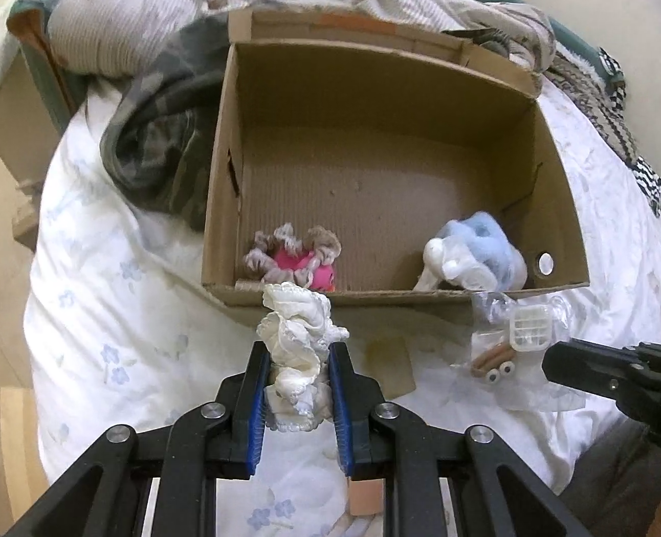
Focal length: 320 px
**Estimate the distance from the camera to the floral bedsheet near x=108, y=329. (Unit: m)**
0.199

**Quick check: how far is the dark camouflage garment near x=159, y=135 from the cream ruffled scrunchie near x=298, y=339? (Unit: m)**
0.253

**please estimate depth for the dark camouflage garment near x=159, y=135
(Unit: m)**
0.244

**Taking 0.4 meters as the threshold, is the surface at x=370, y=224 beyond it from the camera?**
no

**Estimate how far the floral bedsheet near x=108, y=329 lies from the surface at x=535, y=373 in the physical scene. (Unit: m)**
0.285

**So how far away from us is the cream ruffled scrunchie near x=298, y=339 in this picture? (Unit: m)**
0.102

